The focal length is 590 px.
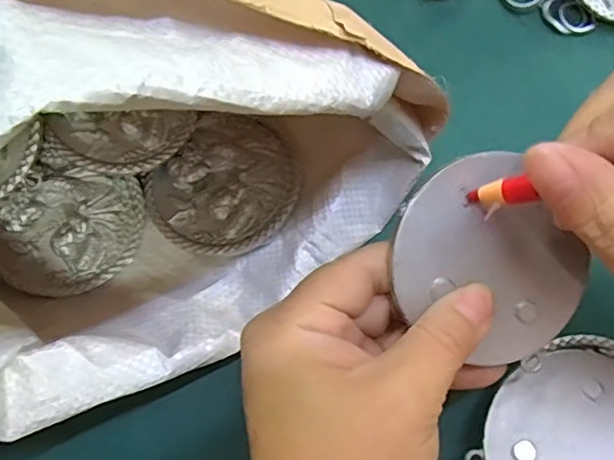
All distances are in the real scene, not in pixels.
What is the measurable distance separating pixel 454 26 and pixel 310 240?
0.15m

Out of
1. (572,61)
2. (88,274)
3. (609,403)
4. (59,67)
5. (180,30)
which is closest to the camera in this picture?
(59,67)

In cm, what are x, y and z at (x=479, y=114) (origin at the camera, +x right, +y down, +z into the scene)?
(8.8, -5.9, 30.4)

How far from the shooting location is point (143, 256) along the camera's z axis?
0.28 meters

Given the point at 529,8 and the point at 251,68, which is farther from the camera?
the point at 529,8

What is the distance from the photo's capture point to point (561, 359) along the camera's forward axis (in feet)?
0.78

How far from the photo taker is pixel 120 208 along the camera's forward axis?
0.28 meters

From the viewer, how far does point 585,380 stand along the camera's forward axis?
0.774 ft

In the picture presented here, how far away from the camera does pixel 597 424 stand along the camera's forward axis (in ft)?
0.76

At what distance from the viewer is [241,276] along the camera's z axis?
0.892 feet

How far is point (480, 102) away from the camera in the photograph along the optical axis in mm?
304

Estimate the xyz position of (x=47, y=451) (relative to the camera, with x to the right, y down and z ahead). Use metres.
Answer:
(-0.114, 0.097, 0.261)

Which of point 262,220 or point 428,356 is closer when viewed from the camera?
point 428,356

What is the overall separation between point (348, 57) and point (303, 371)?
0.10 meters

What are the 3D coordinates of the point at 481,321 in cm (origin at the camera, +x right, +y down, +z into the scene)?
(5.9, 3.1, 19.9)

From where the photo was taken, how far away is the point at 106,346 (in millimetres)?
224

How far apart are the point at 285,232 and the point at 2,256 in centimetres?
12.8

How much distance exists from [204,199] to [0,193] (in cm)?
8.8

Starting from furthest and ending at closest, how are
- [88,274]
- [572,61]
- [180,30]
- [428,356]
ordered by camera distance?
[572,61], [88,274], [428,356], [180,30]

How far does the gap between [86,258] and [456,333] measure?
0.17m

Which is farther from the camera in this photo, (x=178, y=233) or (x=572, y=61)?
(x=572, y=61)

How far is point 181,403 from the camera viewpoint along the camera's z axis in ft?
0.89
